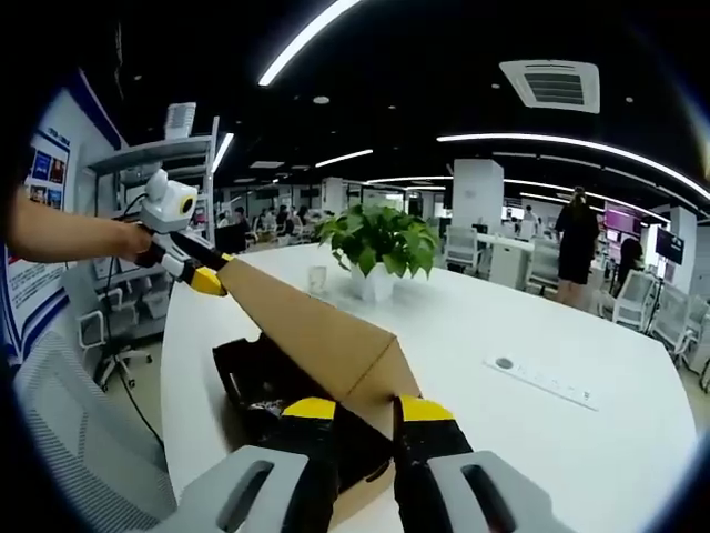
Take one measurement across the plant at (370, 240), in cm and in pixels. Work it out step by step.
Physical size ~ 35.5 cm
Opposite edges: (318, 236), (435, 246)
Size in pixels = sqrt((435 - 318)**2 + (246 - 236)**2) = 117 px
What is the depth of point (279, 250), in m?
1.606
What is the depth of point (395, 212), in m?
0.654
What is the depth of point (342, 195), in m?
5.773
